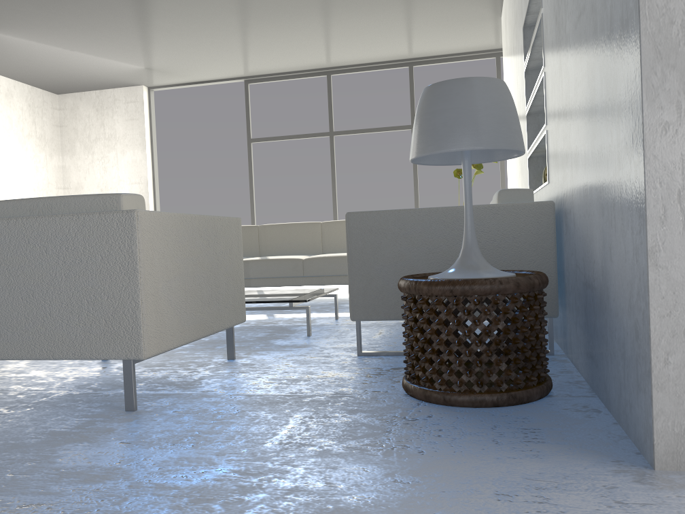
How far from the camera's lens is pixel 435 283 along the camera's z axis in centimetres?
169

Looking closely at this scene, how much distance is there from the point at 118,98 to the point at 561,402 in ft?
23.3

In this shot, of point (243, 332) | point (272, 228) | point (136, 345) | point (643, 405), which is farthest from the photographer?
point (272, 228)

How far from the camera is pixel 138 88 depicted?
7397 millimetres

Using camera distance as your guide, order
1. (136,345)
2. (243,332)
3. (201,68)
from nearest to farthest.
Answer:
(136,345), (243,332), (201,68)

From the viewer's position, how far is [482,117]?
1.69 m

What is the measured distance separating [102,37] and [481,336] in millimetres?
5323

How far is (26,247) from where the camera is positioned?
1.82 m

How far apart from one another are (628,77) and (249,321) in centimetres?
291

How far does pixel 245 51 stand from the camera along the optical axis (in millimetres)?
6275

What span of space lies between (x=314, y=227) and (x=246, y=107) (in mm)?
2807

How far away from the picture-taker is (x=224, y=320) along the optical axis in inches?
90.7

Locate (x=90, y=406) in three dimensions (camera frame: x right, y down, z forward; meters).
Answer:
(-0.78, 0.46, 1.87)

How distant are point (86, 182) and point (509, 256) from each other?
6.63 meters

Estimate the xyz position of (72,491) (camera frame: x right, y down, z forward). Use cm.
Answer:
(-54, 47, 120)

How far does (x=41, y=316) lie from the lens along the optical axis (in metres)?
1.82

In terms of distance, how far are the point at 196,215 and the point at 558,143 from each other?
4.49ft

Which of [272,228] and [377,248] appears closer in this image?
[377,248]

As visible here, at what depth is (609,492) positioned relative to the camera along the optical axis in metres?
1.09

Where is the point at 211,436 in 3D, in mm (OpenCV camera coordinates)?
(-327, 450, 1509)

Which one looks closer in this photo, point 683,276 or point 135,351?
point 683,276

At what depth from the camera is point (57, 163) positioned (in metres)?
7.59
